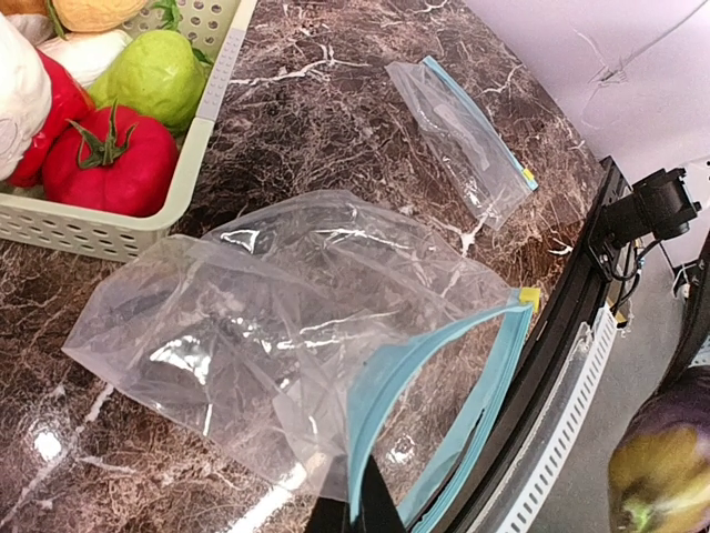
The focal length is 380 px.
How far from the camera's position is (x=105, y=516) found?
0.157 meters

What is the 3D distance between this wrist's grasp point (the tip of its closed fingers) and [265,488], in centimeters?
14.5

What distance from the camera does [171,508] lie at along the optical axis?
17.6cm

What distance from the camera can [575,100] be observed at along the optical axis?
57.1cm

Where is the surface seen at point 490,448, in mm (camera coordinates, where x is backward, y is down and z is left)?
(-276, 149, -121)

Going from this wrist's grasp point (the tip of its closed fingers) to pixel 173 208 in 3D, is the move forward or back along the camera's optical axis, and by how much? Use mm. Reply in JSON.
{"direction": "forward", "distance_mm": 58}

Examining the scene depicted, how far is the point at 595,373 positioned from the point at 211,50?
50.3 centimetres

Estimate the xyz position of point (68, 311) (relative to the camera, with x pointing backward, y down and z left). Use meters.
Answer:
(-0.186, 0.026, 0.167)

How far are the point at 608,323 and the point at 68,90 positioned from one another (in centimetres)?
56.5

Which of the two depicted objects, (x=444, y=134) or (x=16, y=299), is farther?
(x=444, y=134)

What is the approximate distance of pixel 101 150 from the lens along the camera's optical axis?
0.514 feet

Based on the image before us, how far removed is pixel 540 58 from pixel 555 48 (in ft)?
0.117

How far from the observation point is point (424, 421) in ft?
0.856

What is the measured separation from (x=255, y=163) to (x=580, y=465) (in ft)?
1.405

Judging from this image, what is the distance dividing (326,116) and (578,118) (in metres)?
0.555

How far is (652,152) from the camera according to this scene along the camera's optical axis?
52.4 cm

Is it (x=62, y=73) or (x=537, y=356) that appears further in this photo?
(x=537, y=356)

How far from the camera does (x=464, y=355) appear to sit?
29.4 centimetres

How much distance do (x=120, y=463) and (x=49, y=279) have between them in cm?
11.9

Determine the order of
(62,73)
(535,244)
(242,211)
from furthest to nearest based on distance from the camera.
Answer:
(535,244)
(242,211)
(62,73)

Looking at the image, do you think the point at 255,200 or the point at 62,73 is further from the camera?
the point at 255,200

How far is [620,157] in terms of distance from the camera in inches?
22.69

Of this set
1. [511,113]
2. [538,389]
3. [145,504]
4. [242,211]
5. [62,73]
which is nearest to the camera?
[62,73]

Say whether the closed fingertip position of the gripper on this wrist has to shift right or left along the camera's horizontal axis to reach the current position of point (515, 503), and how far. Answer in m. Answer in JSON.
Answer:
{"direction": "right", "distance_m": 0.147}

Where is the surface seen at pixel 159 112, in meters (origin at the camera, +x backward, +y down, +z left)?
(-0.200, -0.094, 0.114)

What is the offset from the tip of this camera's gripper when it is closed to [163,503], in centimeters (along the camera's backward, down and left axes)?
(-8.3, 8.3, 10.9)

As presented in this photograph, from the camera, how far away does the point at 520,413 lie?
0.983ft
